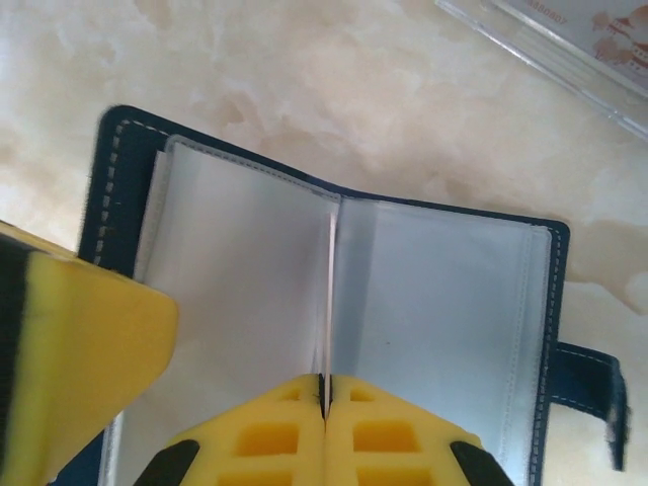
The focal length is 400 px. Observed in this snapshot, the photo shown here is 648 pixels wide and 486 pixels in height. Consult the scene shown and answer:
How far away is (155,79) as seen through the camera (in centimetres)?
17.2

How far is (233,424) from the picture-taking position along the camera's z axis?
69 millimetres

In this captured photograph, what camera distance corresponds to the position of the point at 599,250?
0.139 metres

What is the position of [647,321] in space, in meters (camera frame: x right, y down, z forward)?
(0.111, 0.025, 0.135)

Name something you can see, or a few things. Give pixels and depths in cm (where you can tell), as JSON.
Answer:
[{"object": "white credit card", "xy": [330, 294]}, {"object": "card holder", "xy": [446, 305], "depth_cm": 13.5}]

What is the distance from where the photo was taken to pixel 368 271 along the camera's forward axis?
0.136 metres

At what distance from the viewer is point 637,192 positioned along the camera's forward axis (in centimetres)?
13.8

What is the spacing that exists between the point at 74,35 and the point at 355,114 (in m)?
0.136

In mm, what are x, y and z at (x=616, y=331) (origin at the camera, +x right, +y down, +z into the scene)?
(101, 29, 137)

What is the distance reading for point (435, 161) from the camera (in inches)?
5.90

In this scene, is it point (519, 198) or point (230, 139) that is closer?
point (519, 198)

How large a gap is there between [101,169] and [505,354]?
0.131 metres

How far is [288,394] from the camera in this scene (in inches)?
3.17

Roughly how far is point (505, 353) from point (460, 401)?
2.3cm

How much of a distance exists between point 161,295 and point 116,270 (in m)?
0.010

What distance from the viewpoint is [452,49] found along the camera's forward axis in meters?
0.151

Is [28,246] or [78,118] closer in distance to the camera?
[28,246]

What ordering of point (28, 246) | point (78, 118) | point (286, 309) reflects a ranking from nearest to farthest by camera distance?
point (28, 246), point (286, 309), point (78, 118)
